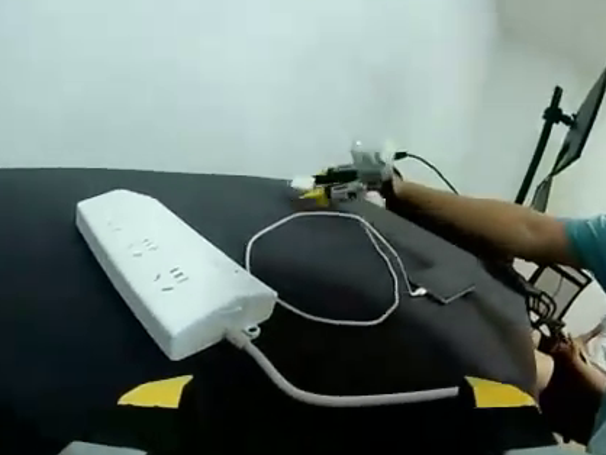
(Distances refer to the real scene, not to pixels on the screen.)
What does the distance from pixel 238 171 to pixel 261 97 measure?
17.9 cm

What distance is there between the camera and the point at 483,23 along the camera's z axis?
1385 millimetres

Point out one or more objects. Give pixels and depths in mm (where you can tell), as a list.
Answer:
- white power strip (171, 277): 196 mm
- thin charging cable (397, 283)

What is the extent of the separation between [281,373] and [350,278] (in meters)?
0.201

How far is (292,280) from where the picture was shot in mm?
323

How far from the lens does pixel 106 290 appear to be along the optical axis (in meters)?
0.199

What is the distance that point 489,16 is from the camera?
141.8 cm

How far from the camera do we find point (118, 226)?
9.11 inches

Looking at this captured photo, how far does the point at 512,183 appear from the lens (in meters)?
1.984

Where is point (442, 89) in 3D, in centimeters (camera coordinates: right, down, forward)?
(69.6, -71.7, 132.7)

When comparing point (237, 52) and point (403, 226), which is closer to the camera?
point (237, 52)

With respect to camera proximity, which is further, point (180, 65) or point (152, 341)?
point (180, 65)

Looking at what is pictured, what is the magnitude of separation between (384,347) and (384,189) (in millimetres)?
347

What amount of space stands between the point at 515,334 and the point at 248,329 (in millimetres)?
409

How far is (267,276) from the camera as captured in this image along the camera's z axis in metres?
0.314

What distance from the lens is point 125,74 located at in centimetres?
39.6

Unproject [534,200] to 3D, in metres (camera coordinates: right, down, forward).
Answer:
(0.806, -0.108, 0.848)

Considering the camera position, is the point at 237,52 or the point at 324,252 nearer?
the point at 324,252
